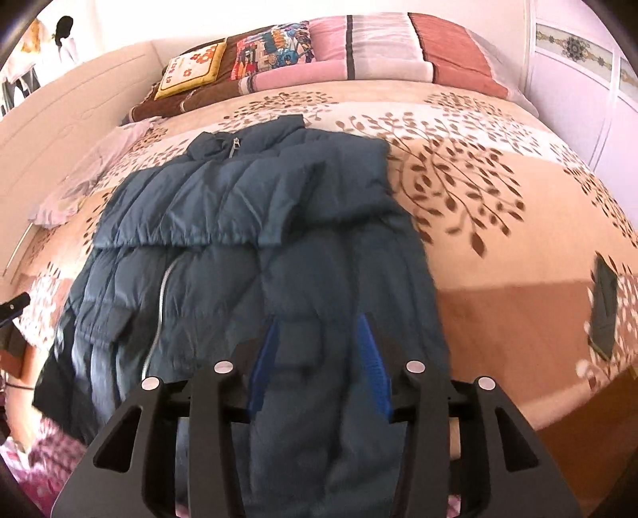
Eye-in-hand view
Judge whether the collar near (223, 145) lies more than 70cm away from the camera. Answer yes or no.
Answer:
No.
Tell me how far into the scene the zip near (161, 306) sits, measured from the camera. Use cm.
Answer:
About 22.9cm.
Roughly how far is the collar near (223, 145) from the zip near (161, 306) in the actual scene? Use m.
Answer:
It comes to 0.332m.
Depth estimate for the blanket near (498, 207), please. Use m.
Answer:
The depth is 0.280m.
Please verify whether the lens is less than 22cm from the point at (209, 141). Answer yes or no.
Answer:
No.
